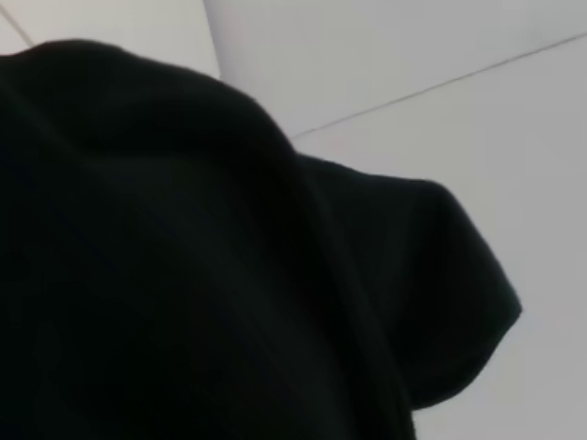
The depth of pixel 457,157 is 77.7 cm.
In camera coordinates, pixel 285,123 has a depth of 83.6 cm.
Pixel 524,44 is at a depth of 79.8 cm.
